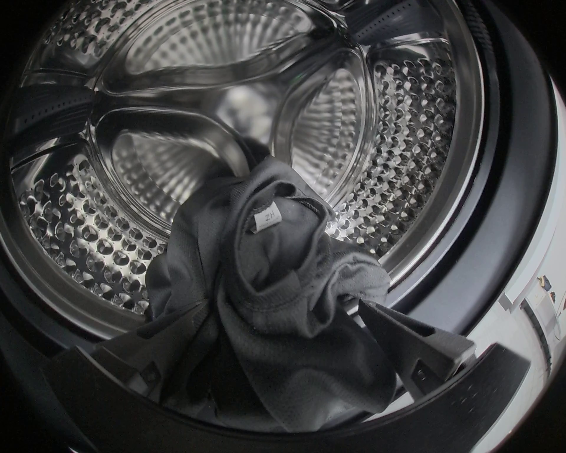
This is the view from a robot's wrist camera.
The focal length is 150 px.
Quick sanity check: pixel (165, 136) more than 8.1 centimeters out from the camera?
Yes

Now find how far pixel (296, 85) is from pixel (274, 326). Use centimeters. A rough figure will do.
Close to 26 centimeters.

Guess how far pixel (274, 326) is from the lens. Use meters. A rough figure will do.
0.07 meters or so.

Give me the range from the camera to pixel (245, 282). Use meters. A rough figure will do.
Pixel (245, 282) sits about 0.07 meters away.

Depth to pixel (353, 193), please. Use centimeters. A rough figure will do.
Estimated at 29 centimeters.

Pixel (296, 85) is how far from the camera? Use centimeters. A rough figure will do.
16 centimeters from the camera.

